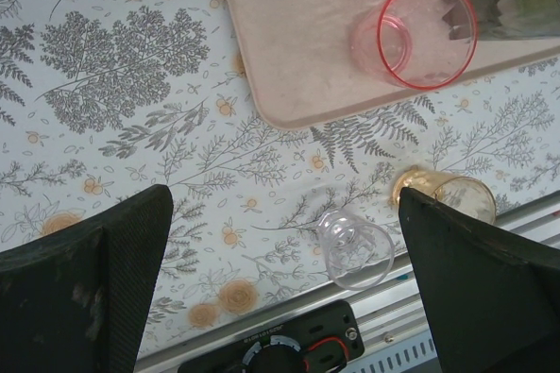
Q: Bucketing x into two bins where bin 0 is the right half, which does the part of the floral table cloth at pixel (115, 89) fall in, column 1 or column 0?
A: column 1
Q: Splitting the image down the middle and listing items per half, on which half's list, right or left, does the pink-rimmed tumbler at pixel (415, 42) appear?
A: right
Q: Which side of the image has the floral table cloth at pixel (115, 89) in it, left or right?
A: left
